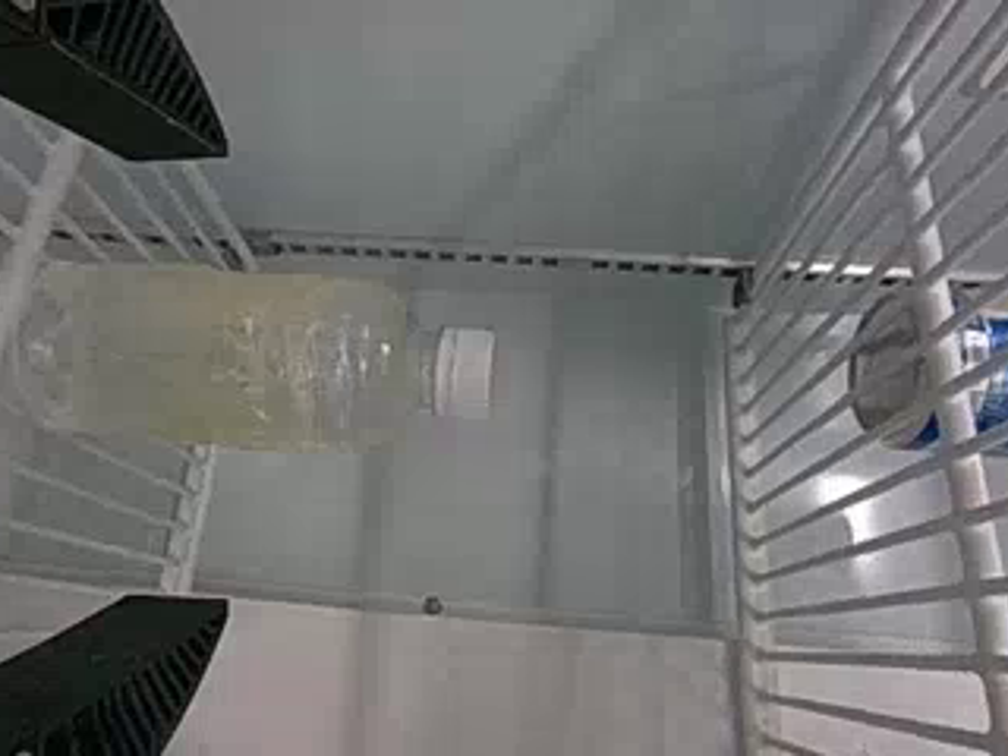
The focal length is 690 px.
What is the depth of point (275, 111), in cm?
29.2
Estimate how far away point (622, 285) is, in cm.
39.4
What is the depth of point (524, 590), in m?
0.358
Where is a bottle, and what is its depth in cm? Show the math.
Pixel: (190, 354)
Edges: (247, 445), (258, 275)
Size in pixels = sqrt((258 - 247)**2 + (445 - 275)**2) = 170 px
Actual size ~ 5.4 cm
Depth = focal length * actual size / size in pixels = 690 * 5.4 / 170 = 21.9 cm
